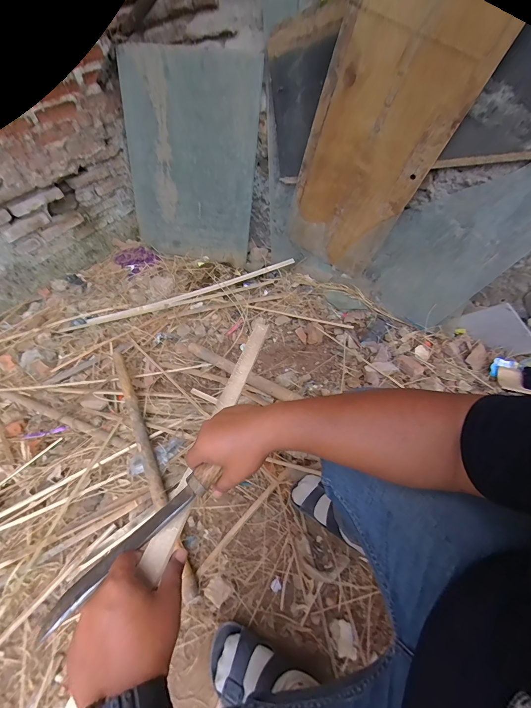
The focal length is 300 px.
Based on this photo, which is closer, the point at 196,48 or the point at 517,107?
the point at 517,107

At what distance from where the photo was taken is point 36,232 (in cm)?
128.9

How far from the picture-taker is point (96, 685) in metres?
0.24

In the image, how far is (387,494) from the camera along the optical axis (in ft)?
1.23

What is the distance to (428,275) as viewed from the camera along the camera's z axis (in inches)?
40.66

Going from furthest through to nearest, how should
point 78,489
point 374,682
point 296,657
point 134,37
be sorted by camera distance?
point 134,37
point 78,489
point 296,657
point 374,682

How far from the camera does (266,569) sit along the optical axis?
2.228ft

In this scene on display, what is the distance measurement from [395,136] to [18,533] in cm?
146.5

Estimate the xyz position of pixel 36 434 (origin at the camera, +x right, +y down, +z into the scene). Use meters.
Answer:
(-0.705, 0.250, 0.921)

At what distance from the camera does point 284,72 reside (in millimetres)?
935

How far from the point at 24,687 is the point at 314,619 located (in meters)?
0.60

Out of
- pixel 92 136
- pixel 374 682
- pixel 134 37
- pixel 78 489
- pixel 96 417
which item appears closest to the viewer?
pixel 374 682

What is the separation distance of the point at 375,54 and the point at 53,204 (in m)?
1.33

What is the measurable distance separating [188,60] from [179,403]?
3.898 ft

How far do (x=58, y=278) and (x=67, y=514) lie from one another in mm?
1089

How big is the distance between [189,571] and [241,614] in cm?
14.0

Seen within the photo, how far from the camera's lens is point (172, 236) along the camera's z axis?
57.79 inches

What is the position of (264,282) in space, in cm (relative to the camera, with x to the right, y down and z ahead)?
(-0.5, -30.7, 128.3)

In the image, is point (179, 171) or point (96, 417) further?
point (179, 171)

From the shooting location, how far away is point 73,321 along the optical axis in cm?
124.6

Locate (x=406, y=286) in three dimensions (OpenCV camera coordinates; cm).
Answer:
(50.2, -23.8, 106.1)

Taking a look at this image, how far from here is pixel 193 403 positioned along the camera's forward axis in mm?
946

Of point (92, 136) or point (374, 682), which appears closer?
point (374, 682)
